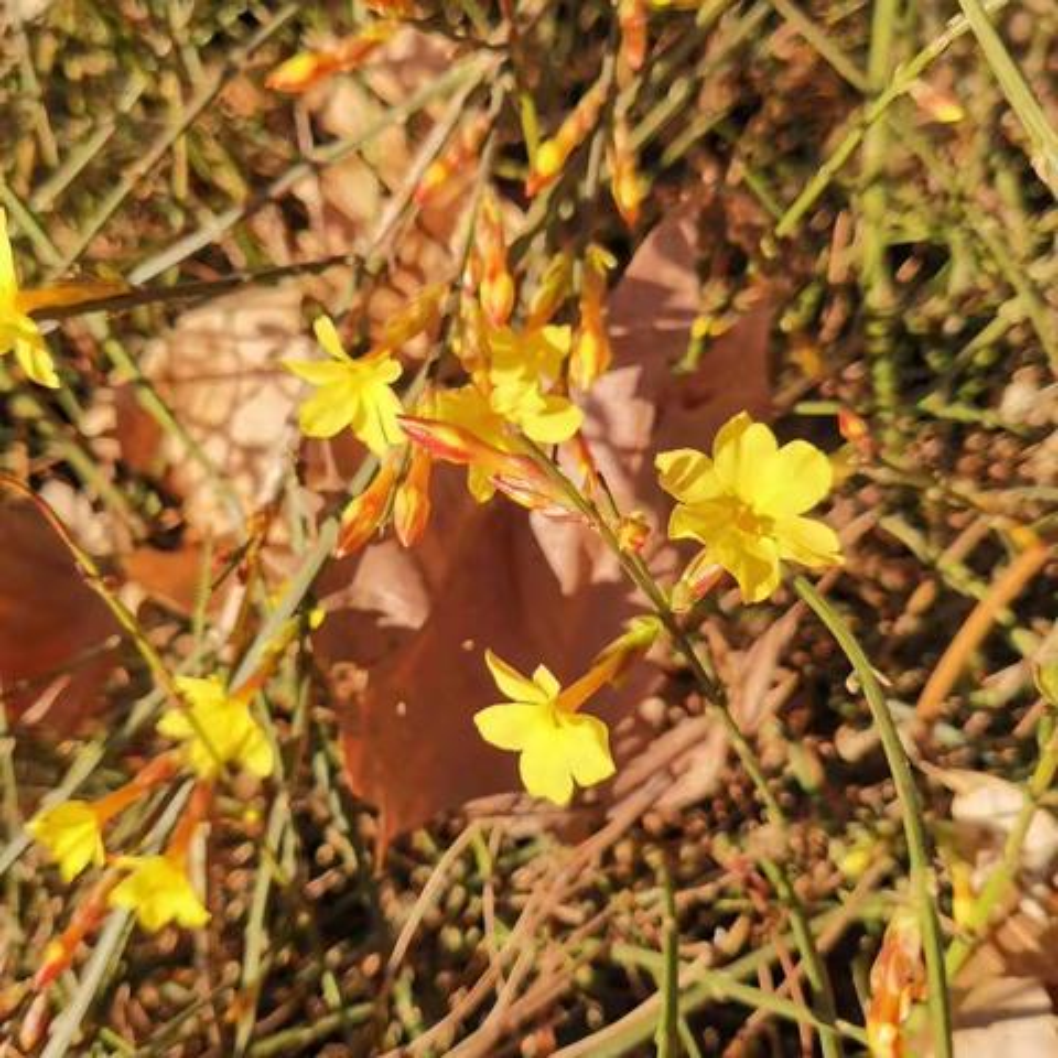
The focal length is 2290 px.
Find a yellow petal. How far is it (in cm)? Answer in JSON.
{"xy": [746, 459], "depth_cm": 29.8}
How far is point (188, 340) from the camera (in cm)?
43.6
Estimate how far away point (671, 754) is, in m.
0.399
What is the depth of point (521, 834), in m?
0.405
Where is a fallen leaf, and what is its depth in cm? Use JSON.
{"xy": [523, 565], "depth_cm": 39.6}
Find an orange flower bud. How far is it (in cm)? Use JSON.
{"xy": [490, 463], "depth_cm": 30.6}
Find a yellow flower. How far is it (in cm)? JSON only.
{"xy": [750, 503], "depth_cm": 29.8}
